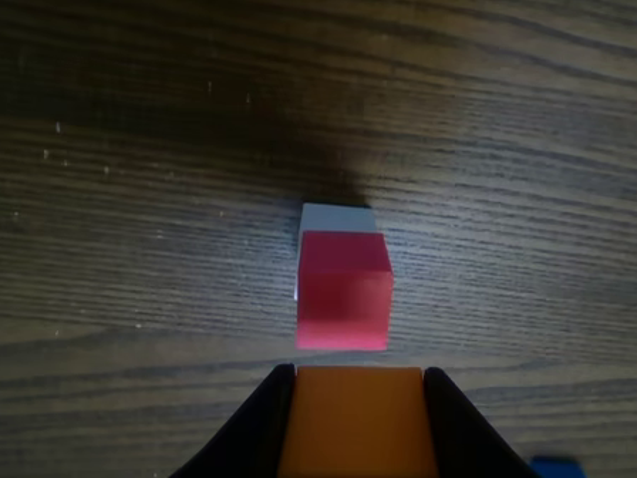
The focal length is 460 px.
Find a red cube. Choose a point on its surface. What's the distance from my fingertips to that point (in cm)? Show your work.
Where the fingertips would meet: pixel (353, 393), depth ≈ 9.6 cm
Red cube: pixel (344, 263), depth ≈ 12.7 cm
Ahead = object depth - fingertip depth = 12.7 - 9.6 = 3.1 cm
Right of the fingertips ≈ -0.2 cm
Down from the fingertips ≈ -2.4 cm
Total distance = √(ahead² + right² + down²) = √(3.1² + (-0.2)² + (-2.4)²) = 3.9 cm
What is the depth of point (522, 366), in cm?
20.2
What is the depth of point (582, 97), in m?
0.161
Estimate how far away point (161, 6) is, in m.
0.144
